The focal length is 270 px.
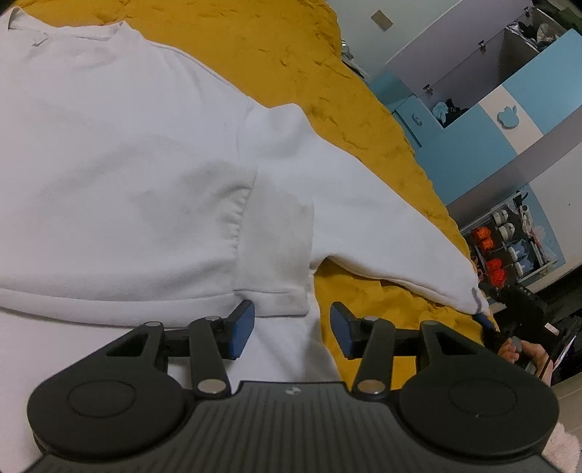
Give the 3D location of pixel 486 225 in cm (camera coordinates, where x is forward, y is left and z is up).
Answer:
(143.3, -121.1, 10.0)

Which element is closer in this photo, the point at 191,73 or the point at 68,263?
the point at 68,263

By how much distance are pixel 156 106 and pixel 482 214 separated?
6.313ft

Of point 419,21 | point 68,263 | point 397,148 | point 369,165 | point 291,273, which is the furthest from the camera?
point 419,21

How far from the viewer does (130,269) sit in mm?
112

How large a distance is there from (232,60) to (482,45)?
1907 mm

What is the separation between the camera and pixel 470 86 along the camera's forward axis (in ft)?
4.867

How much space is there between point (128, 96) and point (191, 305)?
16.7 cm

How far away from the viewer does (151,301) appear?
4.57 inches

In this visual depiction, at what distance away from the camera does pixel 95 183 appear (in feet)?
0.378

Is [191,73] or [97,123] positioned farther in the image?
[191,73]

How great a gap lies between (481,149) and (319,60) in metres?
1.140

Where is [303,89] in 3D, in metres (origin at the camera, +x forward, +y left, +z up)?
(0.391, -0.013, 0.244)

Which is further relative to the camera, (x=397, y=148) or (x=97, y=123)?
(x=397, y=148)

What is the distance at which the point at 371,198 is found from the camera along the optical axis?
298 millimetres

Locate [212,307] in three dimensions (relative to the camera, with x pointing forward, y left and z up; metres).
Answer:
(0.138, 0.045, -0.035)

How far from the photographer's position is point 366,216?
26.9 centimetres

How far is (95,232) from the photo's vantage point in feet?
0.352

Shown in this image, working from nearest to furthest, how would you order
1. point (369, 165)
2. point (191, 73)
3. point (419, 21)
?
point (191, 73)
point (369, 165)
point (419, 21)

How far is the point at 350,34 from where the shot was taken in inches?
58.23

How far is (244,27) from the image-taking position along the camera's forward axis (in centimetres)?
44.9

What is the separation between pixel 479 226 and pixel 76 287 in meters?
1.879

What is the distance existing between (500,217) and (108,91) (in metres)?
1.882
